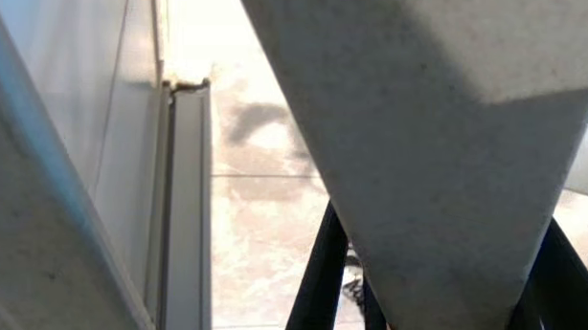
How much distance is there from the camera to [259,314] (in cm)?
154.1

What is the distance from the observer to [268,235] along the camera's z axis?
1342mm

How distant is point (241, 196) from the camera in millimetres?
1257

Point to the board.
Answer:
[427,39]

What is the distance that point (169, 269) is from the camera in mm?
804

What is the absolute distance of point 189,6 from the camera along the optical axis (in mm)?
986

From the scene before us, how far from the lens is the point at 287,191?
4.108ft

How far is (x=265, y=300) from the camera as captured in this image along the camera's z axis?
4.934ft

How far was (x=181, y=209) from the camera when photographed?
0.895 meters
